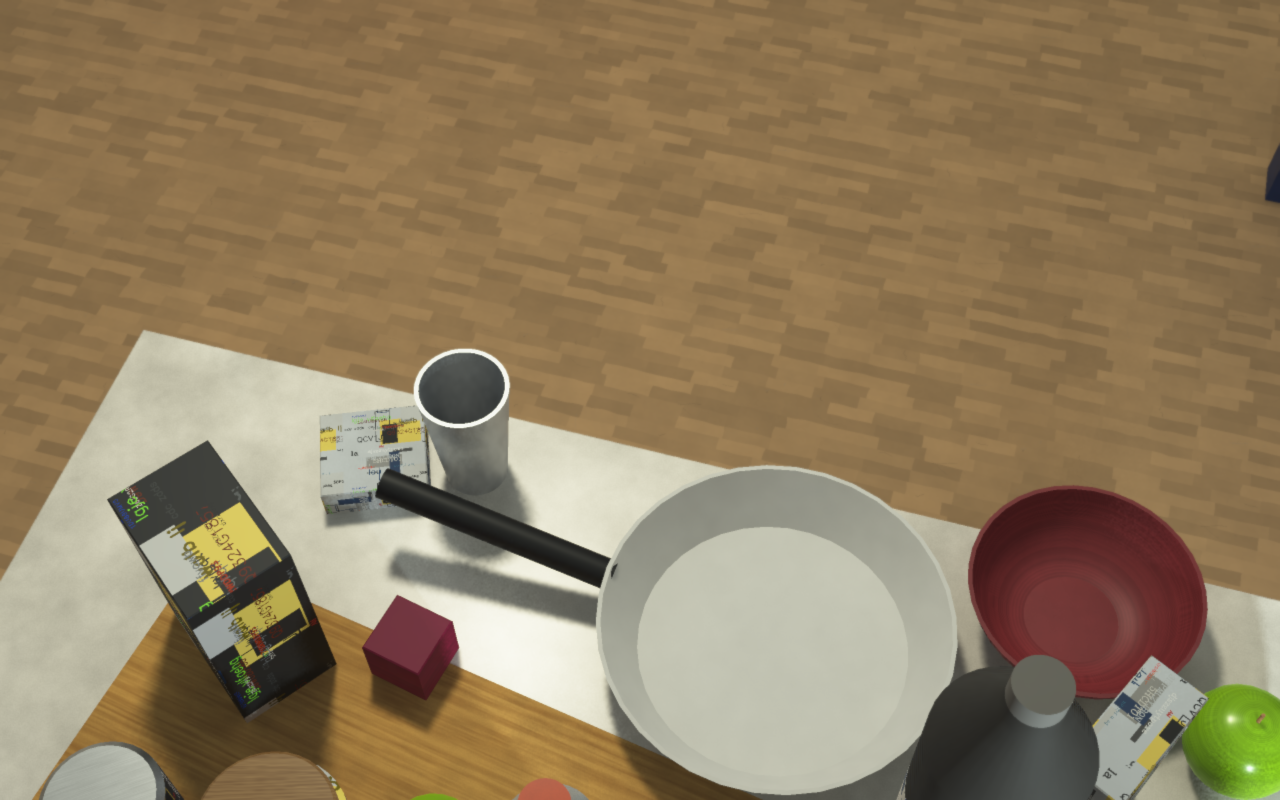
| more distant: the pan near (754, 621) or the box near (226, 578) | the pan |
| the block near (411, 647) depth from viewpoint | 103.0 cm |
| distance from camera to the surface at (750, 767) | 102.4 cm |
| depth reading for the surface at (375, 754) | 103.5 cm |
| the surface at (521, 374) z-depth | 225.2 cm |
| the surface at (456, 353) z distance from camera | 108.5 cm |
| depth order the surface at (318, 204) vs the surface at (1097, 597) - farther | the surface at (318, 204) |
